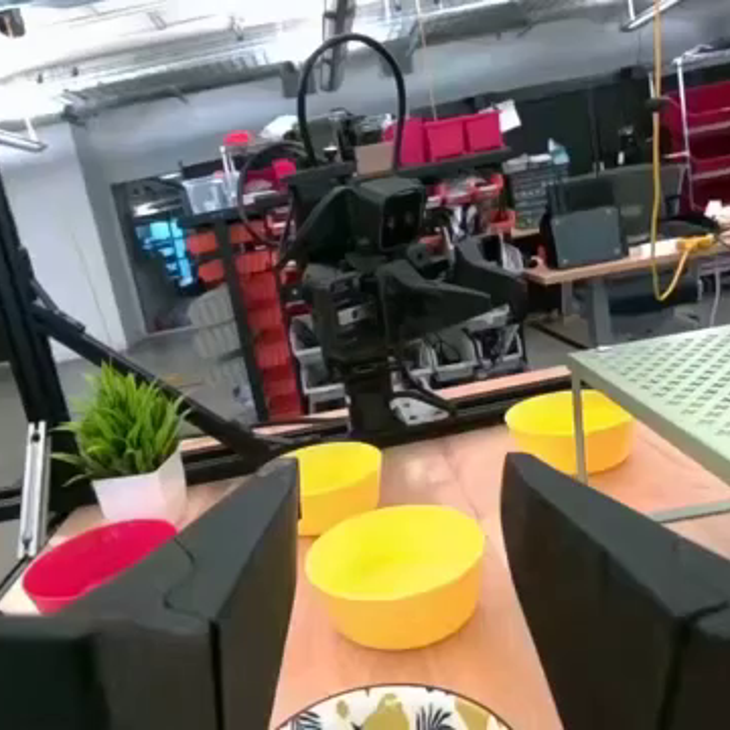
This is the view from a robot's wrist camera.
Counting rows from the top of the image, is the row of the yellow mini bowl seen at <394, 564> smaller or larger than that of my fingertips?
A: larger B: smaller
A

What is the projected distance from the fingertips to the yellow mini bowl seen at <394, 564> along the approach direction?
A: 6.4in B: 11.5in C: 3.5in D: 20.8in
B

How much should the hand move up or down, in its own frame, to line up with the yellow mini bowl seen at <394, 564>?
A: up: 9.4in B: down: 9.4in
B

